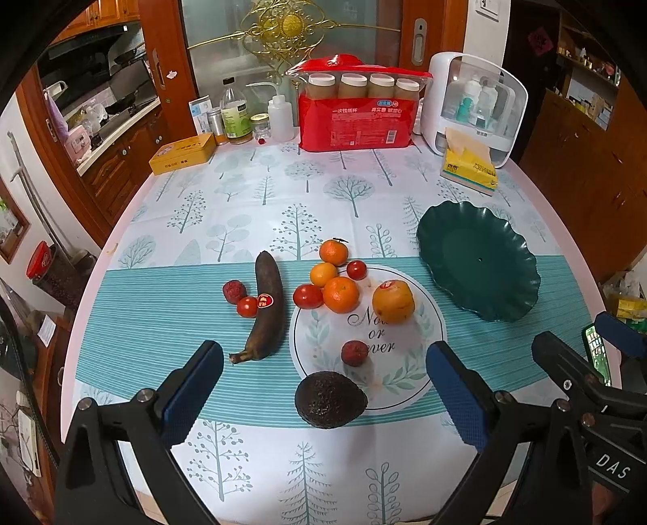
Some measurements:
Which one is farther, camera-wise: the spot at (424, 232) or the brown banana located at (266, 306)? The spot at (424, 232) is the farther one.
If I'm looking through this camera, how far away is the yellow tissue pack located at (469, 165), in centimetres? I'd estimate 43.2 centimetres.
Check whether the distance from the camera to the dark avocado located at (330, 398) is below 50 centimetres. Yes
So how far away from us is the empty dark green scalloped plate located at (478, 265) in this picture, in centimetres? Roughly 34.1 centimetres.
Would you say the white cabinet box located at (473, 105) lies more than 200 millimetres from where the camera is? Yes
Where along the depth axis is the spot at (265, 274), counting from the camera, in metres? Its depth is about 0.305 metres.
